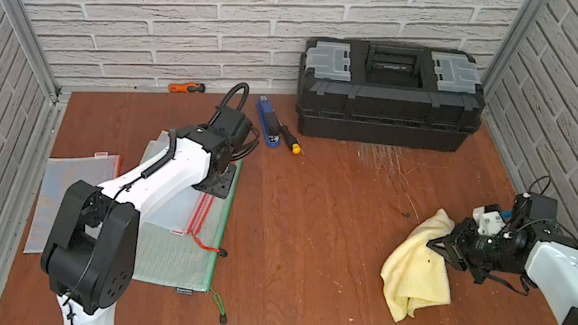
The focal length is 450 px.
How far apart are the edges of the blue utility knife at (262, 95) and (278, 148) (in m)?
0.144
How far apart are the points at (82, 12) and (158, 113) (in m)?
0.304
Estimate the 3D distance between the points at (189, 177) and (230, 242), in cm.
35.3
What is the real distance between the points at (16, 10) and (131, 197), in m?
0.734
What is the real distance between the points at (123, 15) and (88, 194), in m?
0.685
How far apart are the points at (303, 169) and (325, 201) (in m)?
0.098
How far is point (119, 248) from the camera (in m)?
0.498
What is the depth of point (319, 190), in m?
1.037
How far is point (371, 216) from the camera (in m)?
0.999
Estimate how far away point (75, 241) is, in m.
0.522
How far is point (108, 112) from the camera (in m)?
1.184
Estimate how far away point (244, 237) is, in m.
0.965
